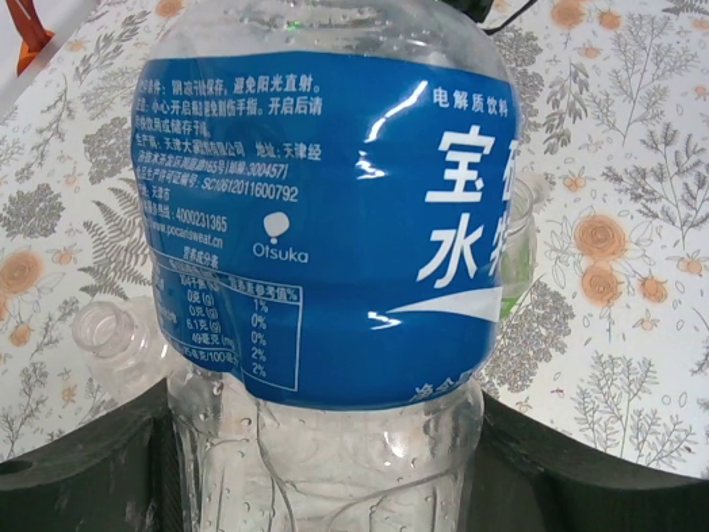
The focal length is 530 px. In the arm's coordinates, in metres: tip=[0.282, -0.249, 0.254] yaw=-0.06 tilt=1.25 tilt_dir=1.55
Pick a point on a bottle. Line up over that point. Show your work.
Bottle: at (326, 122)
Where the gripper would land: (321, 369)
Gap right in the image ≈ 0.012 m
Gap up in the image ≈ 0.005 m
Image right, in the arm's axes = (cos(yaw), sin(yaw)) = (cos(-0.06), sin(-0.06)) = (0.998, -0.060)
Image up, in the arm's axes = (-sin(yaw), cos(yaw)) = (0.060, 0.998)
Move = gap right × image right + gap up × image up = 0.012 × (0.998, -0.060) + 0.005 × (0.060, 0.998) = (0.012, 0.004) m
Target = tip + move = (0.282, -0.249) + (0.012, 0.004) = (0.294, -0.245) m
Distance to move = √(0.012² + 0.004²) = 0.013 m
Lined up to begin with (within 0.02 m)? 0.013 < 0.02, so yes
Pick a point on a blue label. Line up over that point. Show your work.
Blue label: at (324, 192)
Where the gripper would land: (321, 369)
Gap right in the image ≈ 0.011 m
Gap up in the image ≈ -0.002 m
Image right, in the arm's axes = (cos(yaw), sin(yaw)) = (cos(-0.06), sin(-0.06)) = (0.998, -0.060)
Image up, in the arm's axes = (-sin(yaw), cos(yaw)) = (0.060, 0.998)
Move = gap right × image right + gap up × image up = 0.011 × (0.998, -0.060) + (-0.002) × (0.060, 0.998) = (0.011, -0.003) m
Target = tip + move = (0.282, -0.249) + (0.011, -0.003) = (0.293, -0.252) m
Distance to move = √(0.011² + (-0.003)²) = 0.011 m
Lined up to begin with (within 0.02 m)? 0.011 < 0.02, so yes
